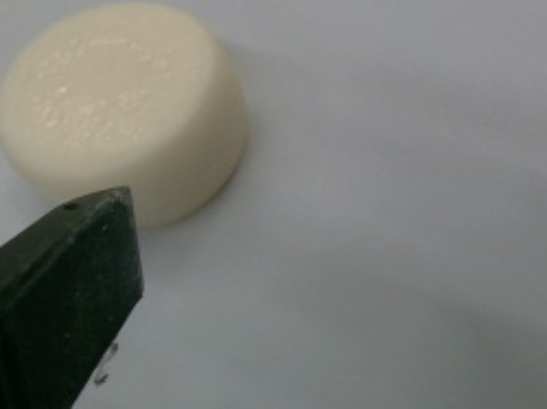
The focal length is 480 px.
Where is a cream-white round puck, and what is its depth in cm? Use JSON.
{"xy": [121, 106], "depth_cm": 11.9}
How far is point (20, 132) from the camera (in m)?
0.117
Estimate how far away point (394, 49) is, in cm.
16.8
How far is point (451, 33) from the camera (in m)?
0.169
